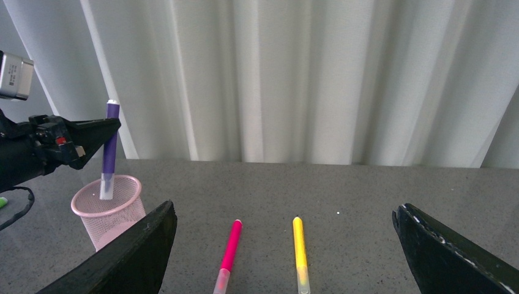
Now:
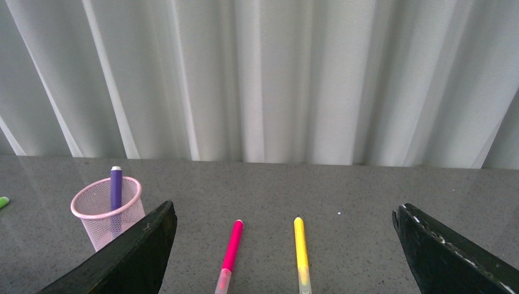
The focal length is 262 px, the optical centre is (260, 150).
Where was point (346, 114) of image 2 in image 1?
[344, 113]
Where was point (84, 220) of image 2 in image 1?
[84, 218]
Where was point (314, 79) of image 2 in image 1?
[312, 79]
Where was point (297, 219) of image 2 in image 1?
[296, 219]
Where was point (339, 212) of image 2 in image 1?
[338, 212]
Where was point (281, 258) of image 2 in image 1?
[279, 257]
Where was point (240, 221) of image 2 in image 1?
[239, 221]
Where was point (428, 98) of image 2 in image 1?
[427, 97]
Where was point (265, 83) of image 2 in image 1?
[264, 83]
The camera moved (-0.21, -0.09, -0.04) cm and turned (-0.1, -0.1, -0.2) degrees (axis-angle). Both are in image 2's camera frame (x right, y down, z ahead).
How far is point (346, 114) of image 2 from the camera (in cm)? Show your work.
Same point in image 1: (344, 113)
Lens distortion: small
With the camera's turn undone = (344, 113) rotated by (0.1, 0.1, 0.2) degrees = (345, 113)
Disparity in x = 345 - 346 = -1 px, too small to triangulate
Estimated depth ≈ 56.0 cm
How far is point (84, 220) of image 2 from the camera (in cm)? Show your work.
Same point in image 1: (84, 218)
Lens distortion: too large to triangulate
Estimated depth ≈ 33.0 cm
